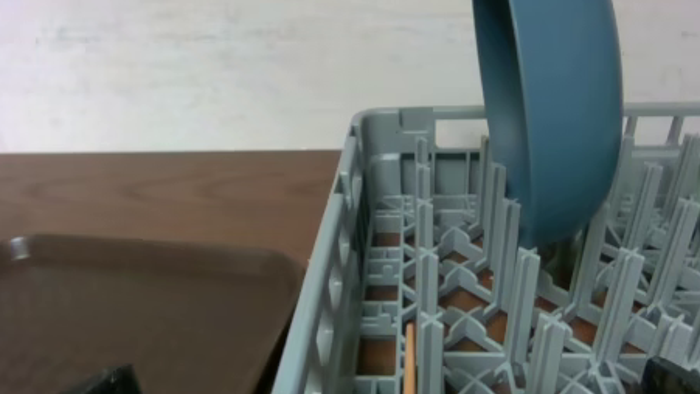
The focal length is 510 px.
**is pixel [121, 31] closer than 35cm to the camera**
No

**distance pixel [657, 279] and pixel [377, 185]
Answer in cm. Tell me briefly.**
Pixel [657, 279] and pixel [377, 185] sit about 23.8cm from each other.

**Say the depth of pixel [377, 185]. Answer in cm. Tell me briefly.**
From the lens, pixel [377, 185] is about 46.4cm away.

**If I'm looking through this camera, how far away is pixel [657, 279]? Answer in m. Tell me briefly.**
The distance from the camera to pixel [657, 279] is 0.322m.

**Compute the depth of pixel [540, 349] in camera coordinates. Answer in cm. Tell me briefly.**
The distance from the camera to pixel [540, 349] is 21.5cm.

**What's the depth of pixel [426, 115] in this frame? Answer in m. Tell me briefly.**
From where the picture was taken, pixel [426, 115] is about 0.444m away.

